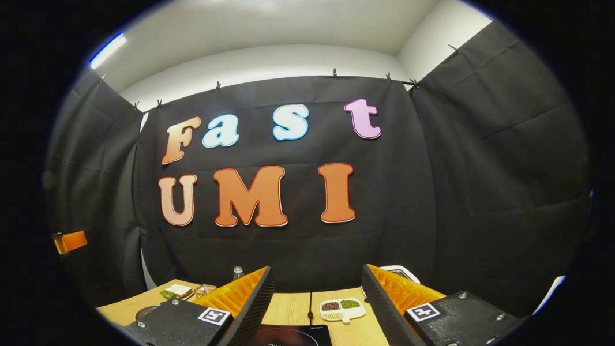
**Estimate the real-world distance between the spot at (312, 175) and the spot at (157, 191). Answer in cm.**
98.5 cm or so.

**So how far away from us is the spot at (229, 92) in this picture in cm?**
Its depth is about 105.8 cm.

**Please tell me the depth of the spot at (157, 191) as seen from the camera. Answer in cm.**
Estimated at 87.0 cm.

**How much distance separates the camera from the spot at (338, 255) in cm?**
Roughly 84.3 cm from the viewpoint.

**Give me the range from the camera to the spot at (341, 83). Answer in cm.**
Around 108.0 cm.

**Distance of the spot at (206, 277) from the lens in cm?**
80.3 cm from the camera.

